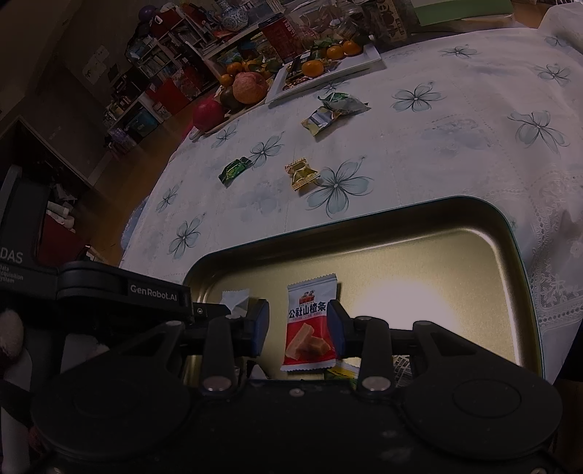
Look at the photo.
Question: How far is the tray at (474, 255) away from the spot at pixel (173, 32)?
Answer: 127.2 inches.

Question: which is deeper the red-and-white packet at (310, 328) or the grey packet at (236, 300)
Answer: The grey packet.

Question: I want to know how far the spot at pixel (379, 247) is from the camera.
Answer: 8.7 inches.

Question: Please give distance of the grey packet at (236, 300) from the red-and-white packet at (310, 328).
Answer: 3.5 inches.

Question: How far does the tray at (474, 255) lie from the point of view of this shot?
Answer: 6.9 inches.

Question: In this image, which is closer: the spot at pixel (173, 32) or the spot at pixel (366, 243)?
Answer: The spot at pixel (366, 243).

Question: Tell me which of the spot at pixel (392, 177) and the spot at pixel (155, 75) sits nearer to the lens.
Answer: The spot at pixel (392, 177).

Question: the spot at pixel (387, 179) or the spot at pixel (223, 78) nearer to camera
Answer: The spot at pixel (387, 179).

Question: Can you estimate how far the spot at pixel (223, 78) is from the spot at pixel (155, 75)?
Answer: 108.9 inches.

